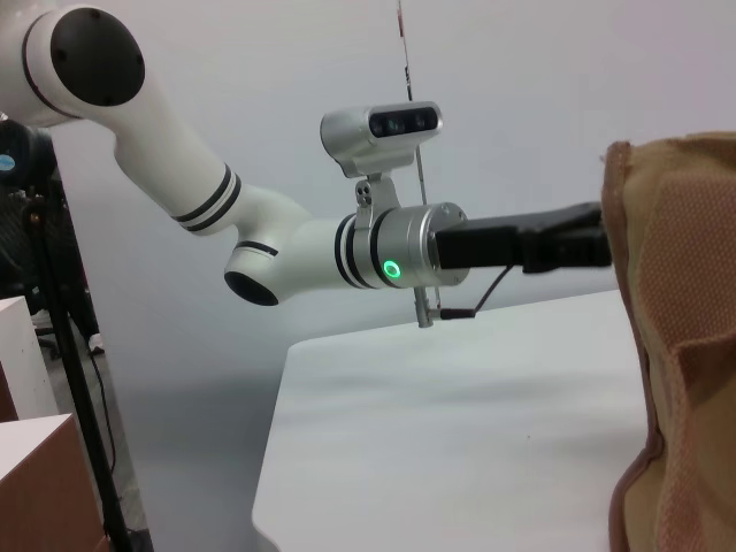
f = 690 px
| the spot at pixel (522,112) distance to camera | 822 millimeters. |
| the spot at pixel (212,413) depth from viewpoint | 872 millimeters. |
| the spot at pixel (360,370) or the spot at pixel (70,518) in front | The spot at pixel (360,370). |
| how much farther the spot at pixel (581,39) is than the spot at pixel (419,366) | 116 millimeters. |
